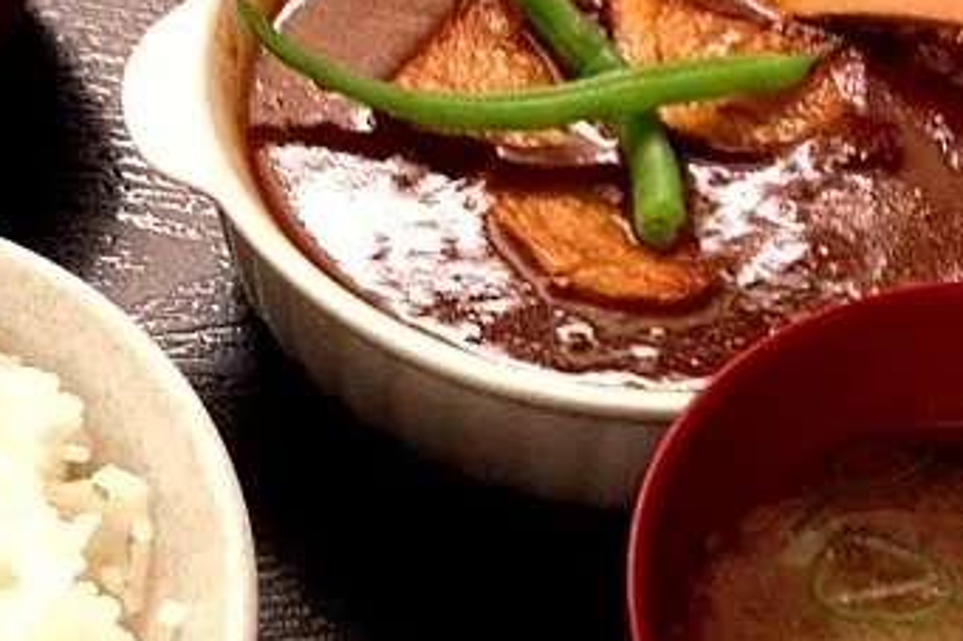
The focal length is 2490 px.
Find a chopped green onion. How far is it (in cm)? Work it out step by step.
Pixel: (879, 580)
Endpoints: (811, 566), (953, 594)
Span in pixels = √((953 - 811)² + (594 - 566)²) = 145 px
Actual span ≈ 2.2 cm
Distance from the camera = focal length × actual span / span in pixels = 2490 × 2.2 / 145 = 37.8 cm
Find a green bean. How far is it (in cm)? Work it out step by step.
Pixel: (554, 97)
Endpoints: (249, 29), (792, 86)
Span in pixels = √((792 - 249)² + (86 - 29)²) = 546 px
Actual span ≈ 9.6 cm
Distance from the camera = focal length × actual span / span in pixels = 2490 × 9.6 / 546 = 43.8 cm
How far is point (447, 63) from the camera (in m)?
0.46
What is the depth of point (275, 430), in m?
0.44
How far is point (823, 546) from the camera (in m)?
0.38
